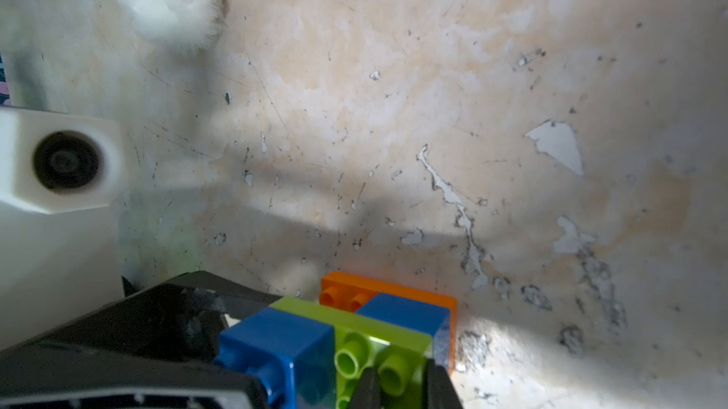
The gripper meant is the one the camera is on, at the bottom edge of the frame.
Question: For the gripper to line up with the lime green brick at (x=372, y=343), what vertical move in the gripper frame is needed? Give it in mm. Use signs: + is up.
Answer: +15

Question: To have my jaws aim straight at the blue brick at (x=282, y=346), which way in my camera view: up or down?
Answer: up

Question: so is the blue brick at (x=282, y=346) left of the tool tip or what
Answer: yes

